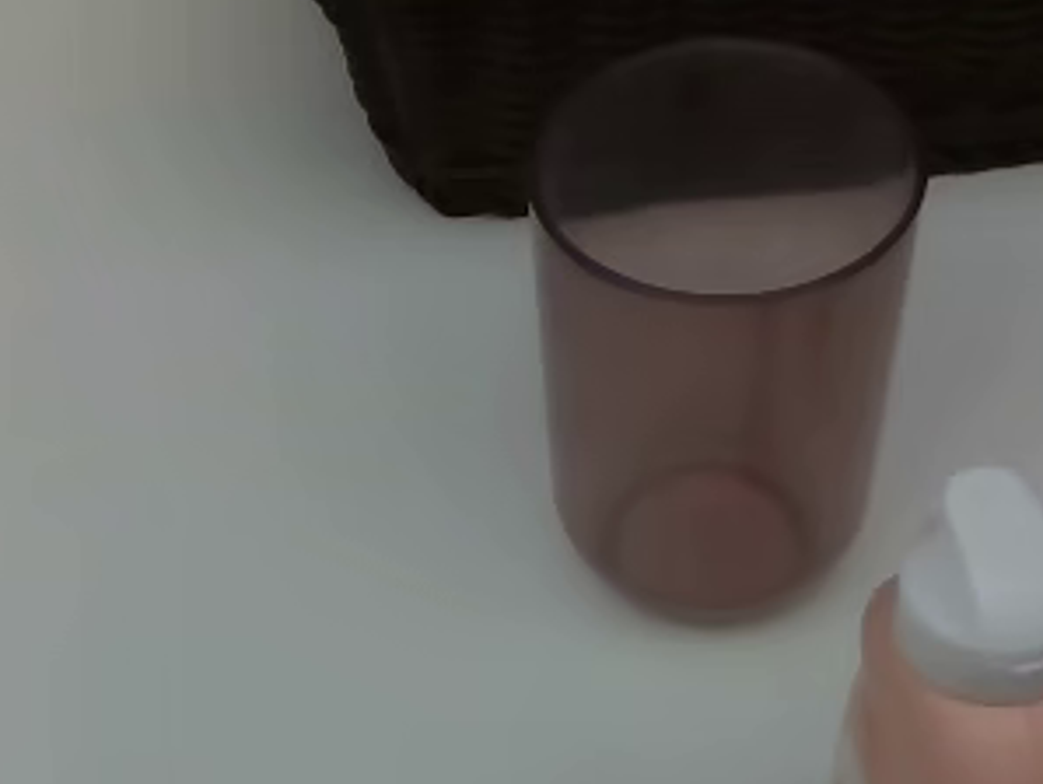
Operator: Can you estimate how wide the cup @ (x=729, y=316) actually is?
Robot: 0.067 meters
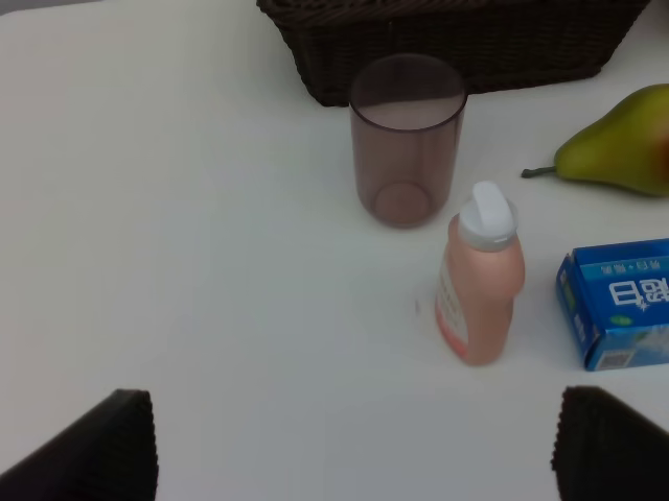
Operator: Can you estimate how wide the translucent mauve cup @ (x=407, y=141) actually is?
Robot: 0.051 meters
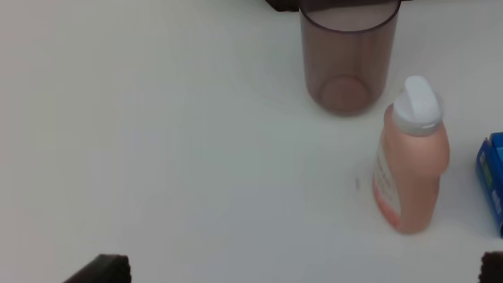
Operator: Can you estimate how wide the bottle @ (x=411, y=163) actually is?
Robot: 0.046 meters
